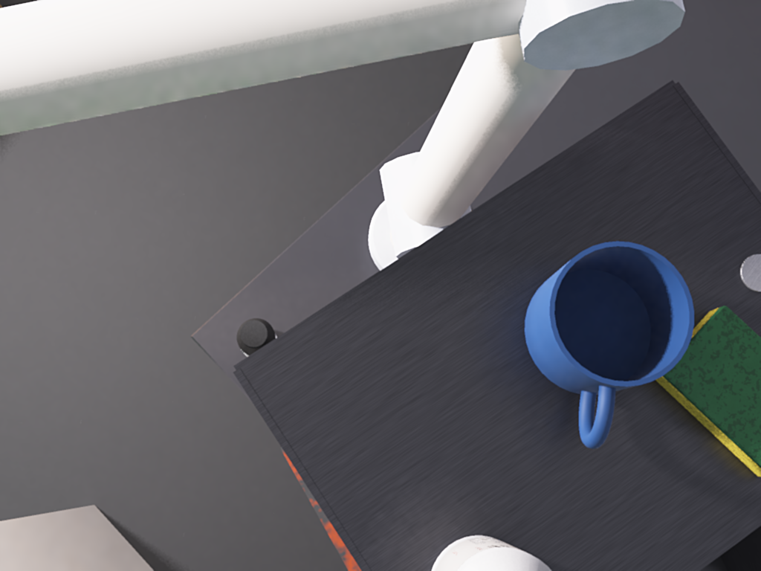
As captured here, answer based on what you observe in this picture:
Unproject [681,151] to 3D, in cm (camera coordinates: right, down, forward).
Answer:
(21.0, -9.4, 70.0)

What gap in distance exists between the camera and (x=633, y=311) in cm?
67.5

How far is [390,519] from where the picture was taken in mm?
647

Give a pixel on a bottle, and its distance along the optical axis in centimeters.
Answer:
(254,335), 111.2 centimeters

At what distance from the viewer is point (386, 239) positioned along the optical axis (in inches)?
47.52

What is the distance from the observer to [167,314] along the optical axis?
6.039 ft

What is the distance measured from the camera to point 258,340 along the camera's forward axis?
1111 mm

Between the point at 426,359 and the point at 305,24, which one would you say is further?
the point at 426,359

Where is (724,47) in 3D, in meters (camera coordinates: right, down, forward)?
(0.449, -0.311, 1.310)

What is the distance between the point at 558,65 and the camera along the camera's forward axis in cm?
58.3

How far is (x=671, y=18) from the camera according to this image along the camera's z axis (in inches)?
21.32

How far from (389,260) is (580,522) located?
59.2 cm

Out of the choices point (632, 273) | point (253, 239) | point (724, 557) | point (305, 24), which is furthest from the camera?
point (253, 239)

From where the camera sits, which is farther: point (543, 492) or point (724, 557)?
point (724, 557)

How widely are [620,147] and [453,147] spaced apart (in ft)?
0.510

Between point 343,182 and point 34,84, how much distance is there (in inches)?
53.69

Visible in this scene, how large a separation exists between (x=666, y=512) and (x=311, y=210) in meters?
1.305

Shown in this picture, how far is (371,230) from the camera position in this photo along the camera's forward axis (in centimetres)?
121.1
